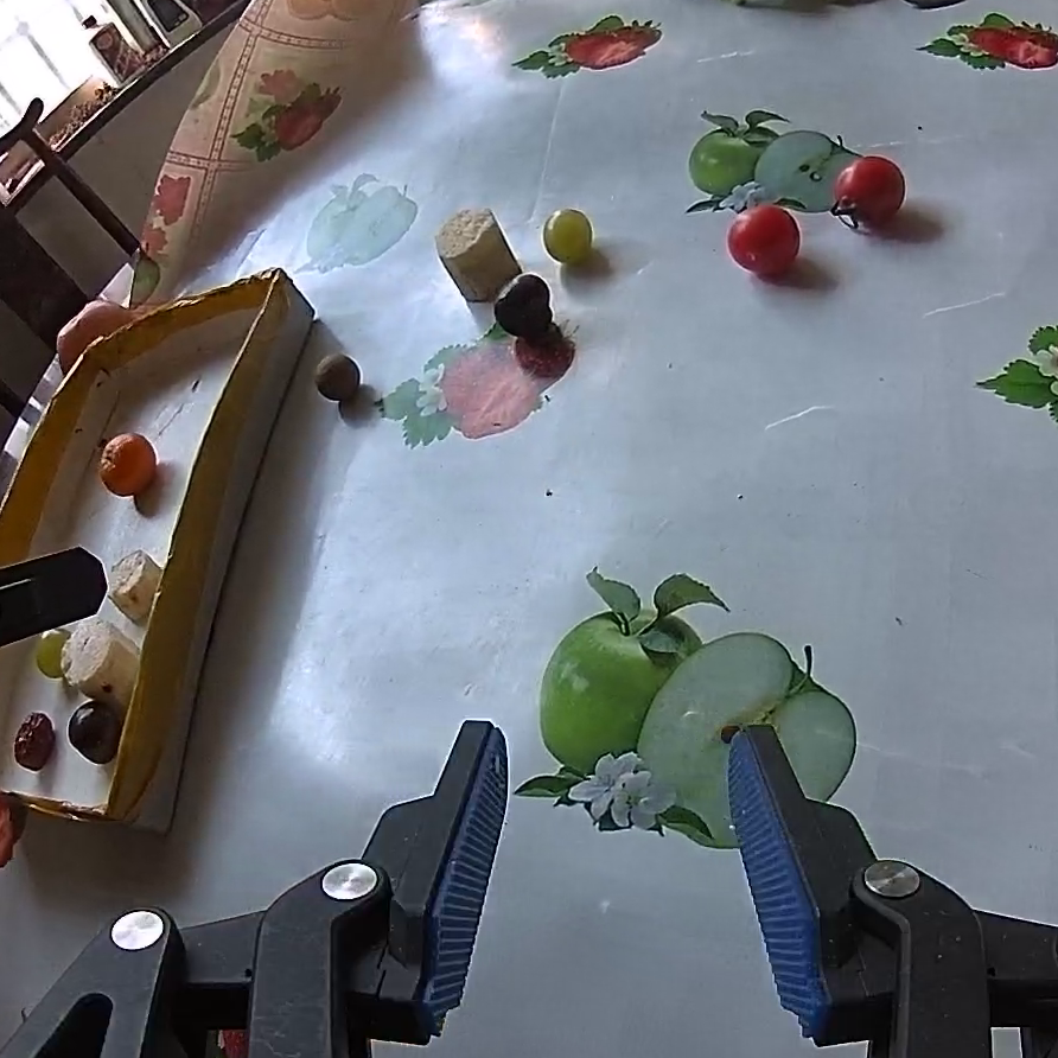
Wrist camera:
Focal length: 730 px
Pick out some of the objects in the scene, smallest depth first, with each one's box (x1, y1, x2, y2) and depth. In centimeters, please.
1. dark purple grape: [68, 700, 123, 764], 24.5 cm
2. banana piece: [62, 618, 140, 708], 25.3 cm
3. red cherry tomato: [833, 155, 906, 229], 26.5 cm
4. red cherry tomato: [727, 204, 801, 279], 26.9 cm
5. banana piece: [435, 209, 521, 301], 31.0 cm
6. green grape: [542, 209, 593, 266], 31.3 cm
7. orange cherry tomato: [98, 434, 158, 497], 33.3 cm

